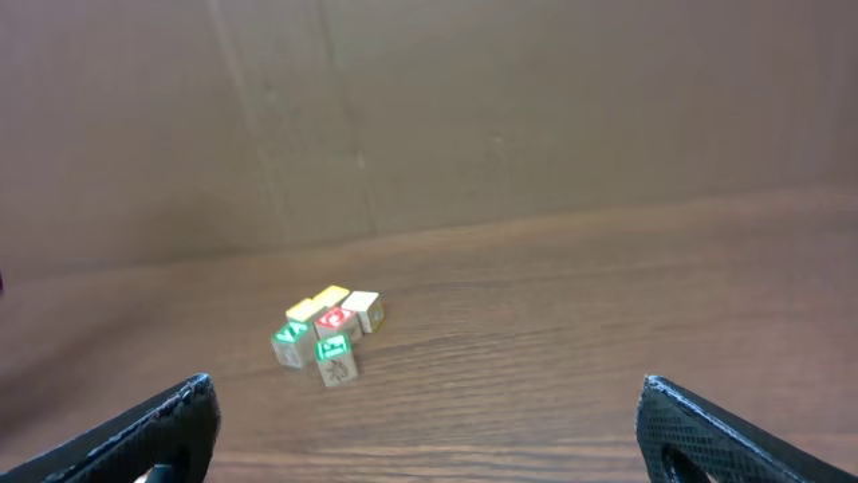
Query: how long is the block at pixel <335, 356> actually, not in the image
Answer in centimeters. Roughly is fine. Format: JSON
Result: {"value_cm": 4}
Query: open gripper how much for the block at pixel <335, 356>, in centimeters? Roughly is fine. Format: JSON
Result: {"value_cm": 3}
